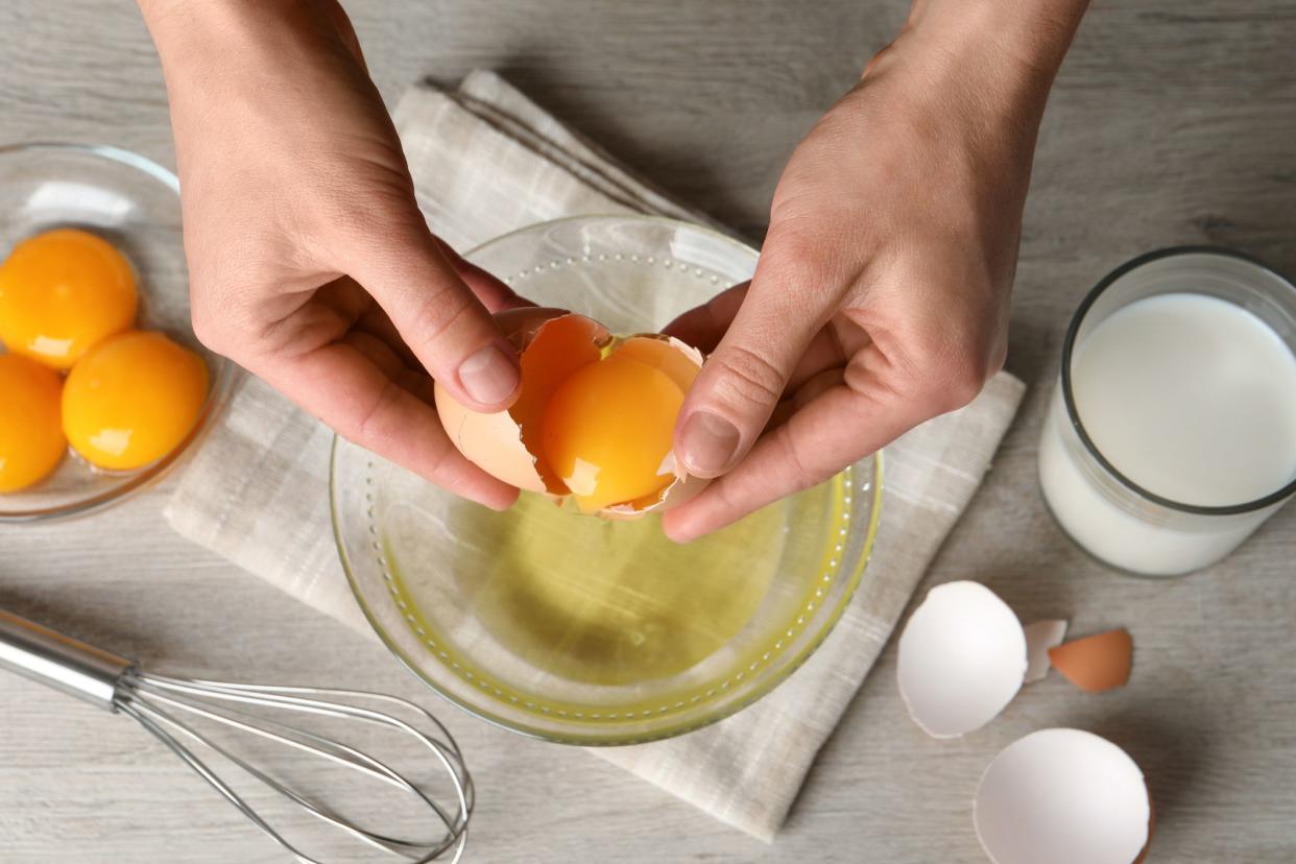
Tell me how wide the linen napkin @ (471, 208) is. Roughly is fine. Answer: I'd put it at 19 centimeters.
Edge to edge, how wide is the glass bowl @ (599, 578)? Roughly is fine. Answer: The glass bowl @ (599, 578): about 14 centimeters.
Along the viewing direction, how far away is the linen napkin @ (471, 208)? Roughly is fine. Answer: About 50 centimeters from the camera.
